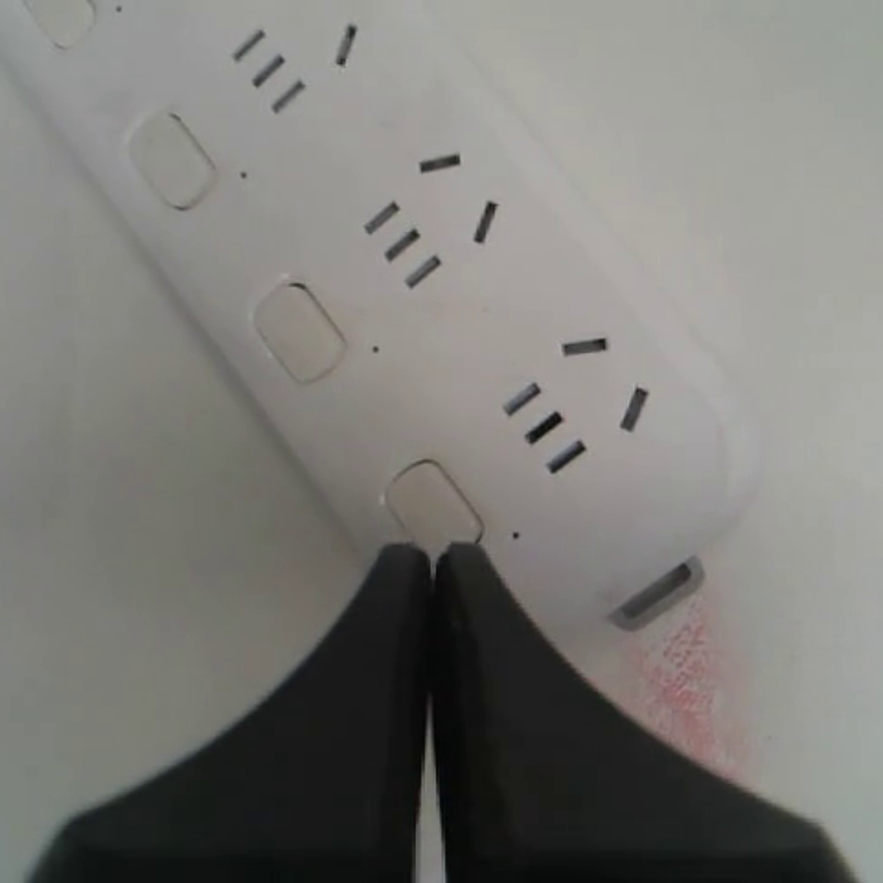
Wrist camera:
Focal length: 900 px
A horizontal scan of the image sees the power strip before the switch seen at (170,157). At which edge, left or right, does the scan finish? left
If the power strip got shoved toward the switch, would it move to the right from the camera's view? no
